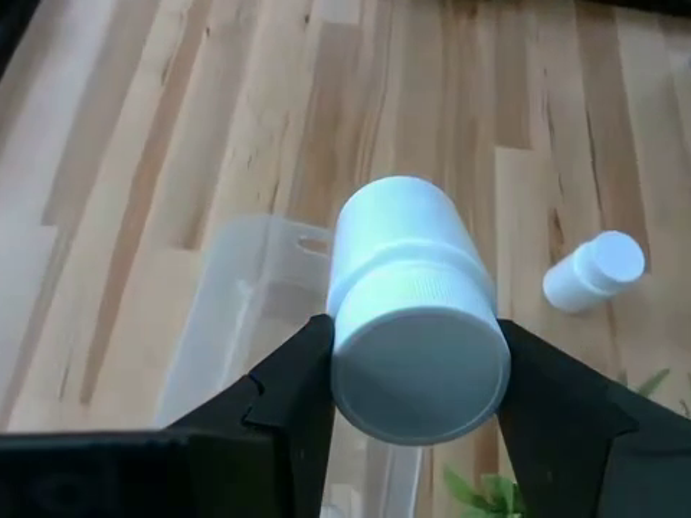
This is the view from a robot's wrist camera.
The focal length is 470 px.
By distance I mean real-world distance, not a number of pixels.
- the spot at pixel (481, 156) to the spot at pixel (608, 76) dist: 6.8 inches
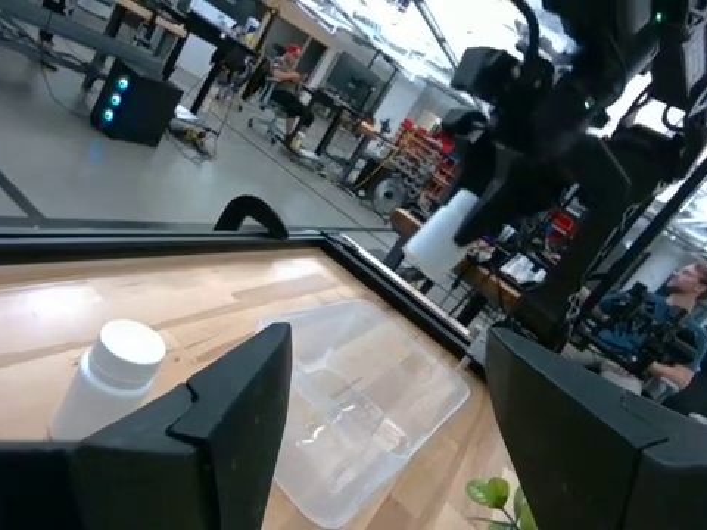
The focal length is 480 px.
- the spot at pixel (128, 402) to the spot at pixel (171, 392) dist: 8.5 inches
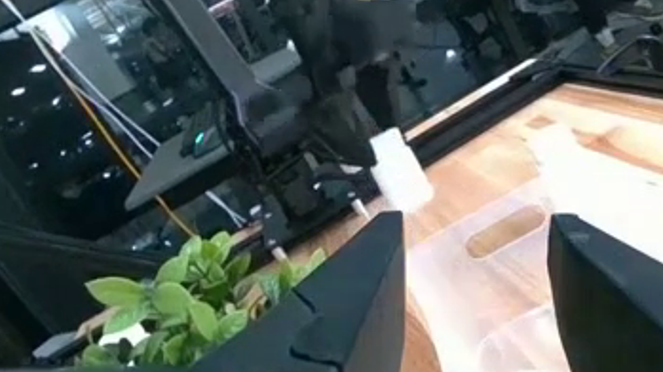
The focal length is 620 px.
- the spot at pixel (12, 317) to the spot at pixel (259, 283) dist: 19.6 inches
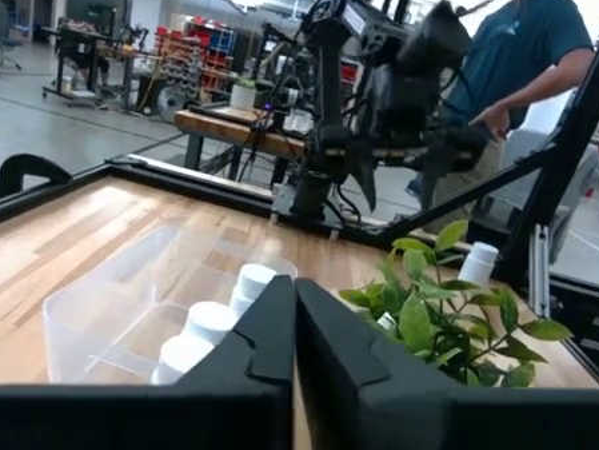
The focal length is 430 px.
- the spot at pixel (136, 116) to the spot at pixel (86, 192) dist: 170.2 inches
